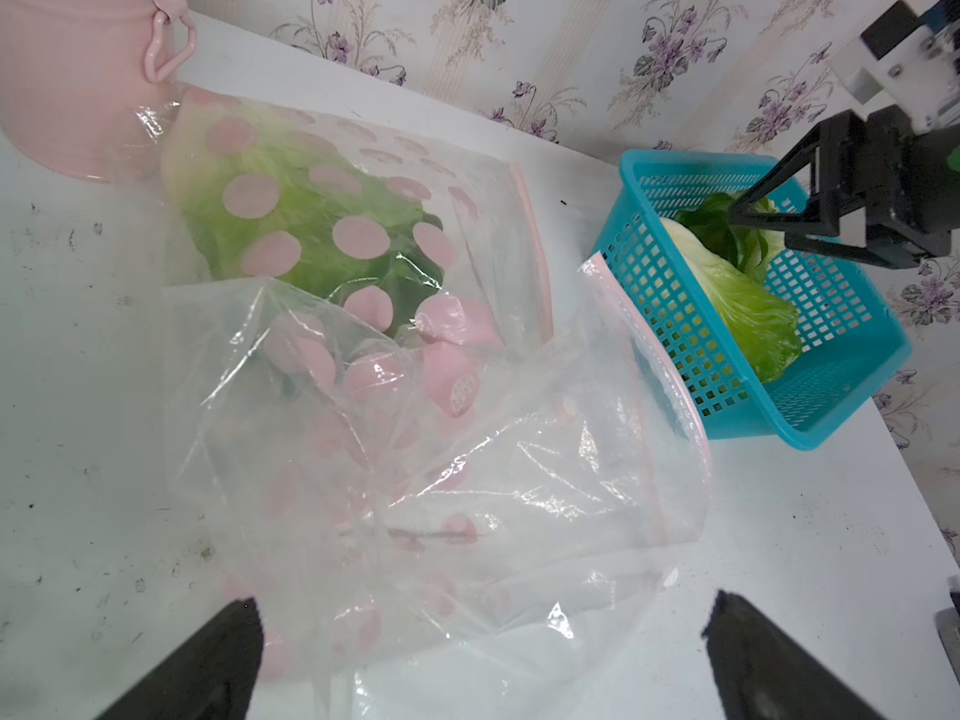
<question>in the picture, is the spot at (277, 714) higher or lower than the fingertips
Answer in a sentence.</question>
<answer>The spot at (277, 714) is lower in the picture.</answer>
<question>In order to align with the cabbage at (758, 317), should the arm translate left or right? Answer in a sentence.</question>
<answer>To grasp the cabbage at (758, 317), the jaws have to slide right.</answer>
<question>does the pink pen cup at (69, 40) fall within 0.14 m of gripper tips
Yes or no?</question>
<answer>No.</answer>
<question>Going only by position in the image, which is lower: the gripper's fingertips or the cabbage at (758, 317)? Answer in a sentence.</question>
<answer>The gripper's fingertips are lower in the image.</answer>
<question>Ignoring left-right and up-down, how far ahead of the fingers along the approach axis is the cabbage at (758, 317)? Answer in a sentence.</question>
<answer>The forward distance from the fingertips along the gripper's axis to the cabbage at (758, 317) is 12.2 in.</answer>
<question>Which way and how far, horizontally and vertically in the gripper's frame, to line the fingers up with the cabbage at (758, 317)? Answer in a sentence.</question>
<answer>The sideways and vertical offset from the gripper's axis to the cabbage at (758, 317) is 9.3 in to the right and 2.4 in down.</answer>
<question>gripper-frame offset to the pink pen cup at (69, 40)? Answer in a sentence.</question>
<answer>The fingertips will meet the pink pen cup at (69, 40) after a gripper-frame move of 7.7 in to the left, 4.6 in up and 7.7 in forward.</answer>
